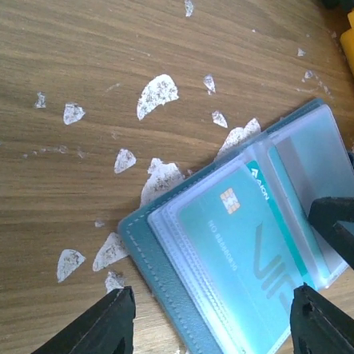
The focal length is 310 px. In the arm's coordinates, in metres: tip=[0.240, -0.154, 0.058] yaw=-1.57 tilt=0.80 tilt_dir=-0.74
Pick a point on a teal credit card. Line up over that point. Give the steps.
Teal credit card: pixel (235, 264)
Going straight down, the gripper lands at: (153, 287)
Offset right in the image ~ 0.039 m
Offset up in the image ~ 0.007 m
Image right, in the arm's axes = (cos(yaw), sin(yaw)) = (cos(-1.57), sin(-1.57)) = (0.001, -1.000)
Image up, in the arm's axes = (-sin(yaw), cos(yaw)) = (1.000, 0.001)
Move = offset right * image right + offset up * image up = 0.039 * (0.001, -1.000) + 0.007 * (1.000, 0.001) = (0.007, -0.039) m
Goal = tip + move = (0.240, -0.154) + (0.007, -0.039) = (0.247, -0.193) m
Distance to move = sqrt(0.007**2 + (-0.039)**2) = 0.040 m
Lined up already (within 0.02 m)? 0.040 >= 0.02, so no
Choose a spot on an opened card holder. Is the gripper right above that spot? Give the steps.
Opened card holder: pixel (299, 160)
Going straight down, the gripper lands at: (153, 287)
Offset right in the image ~ 0.085 m
Offset up in the image ~ 0.062 m
Image right, in the arm's axes = (cos(yaw), sin(yaw)) = (cos(-1.57), sin(-1.57)) = (0.001, -1.000)
Image up, in the arm's axes = (-sin(yaw), cos(yaw)) = (1.000, 0.001)
Move = offset right * image right + offset up * image up = 0.085 * (0.001, -1.000) + 0.062 * (1.000, 0.001) = (0.062, -0.085) m
Goal = tip + move = (0.240, -0.154) + (0.062, -0.085) = (0.302, -0.239) m
Distance to move = sqrt(0.062**2 + (-0.085)**2) = 0.105 m
Lined up (within 0.02 m)? 0.105 >= 0.02, so no
